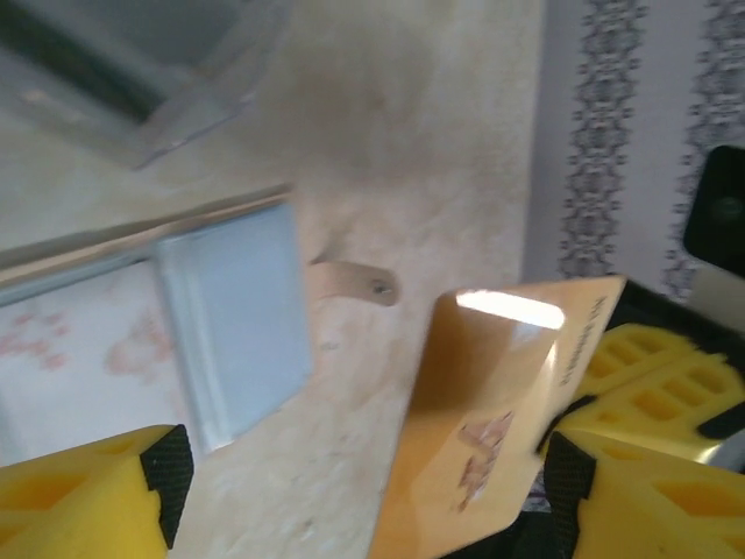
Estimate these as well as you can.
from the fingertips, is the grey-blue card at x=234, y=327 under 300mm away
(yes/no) Yes
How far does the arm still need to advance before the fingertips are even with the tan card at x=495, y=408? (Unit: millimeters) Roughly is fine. 12mm
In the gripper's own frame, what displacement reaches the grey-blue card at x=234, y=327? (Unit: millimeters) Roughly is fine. Left by 57mm, down by 31mm, forward by 98mm
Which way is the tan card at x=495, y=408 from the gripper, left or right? Right
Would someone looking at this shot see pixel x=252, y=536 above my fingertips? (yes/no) No
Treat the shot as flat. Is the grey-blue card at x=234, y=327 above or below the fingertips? Above
